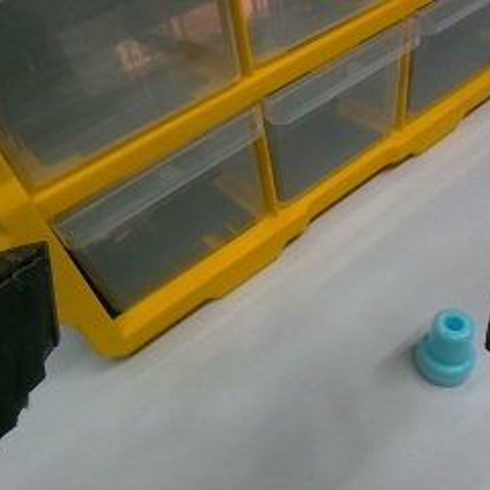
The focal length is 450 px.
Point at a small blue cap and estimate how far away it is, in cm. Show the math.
Location: (446, 348)
Edges: (417, 349), (472, 349)
Size in the image = 472 - 417 = 55 px
Actual size ≈ 2.5 cm
Depth = focal length × actual size / size in the image = 450 × 2.5 / 55 = 20.5 cm
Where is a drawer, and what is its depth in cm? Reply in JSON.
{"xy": [139, 233], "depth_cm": 23.2}
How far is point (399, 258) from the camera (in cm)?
27.6
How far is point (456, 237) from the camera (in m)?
0.278
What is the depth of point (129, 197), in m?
0.207
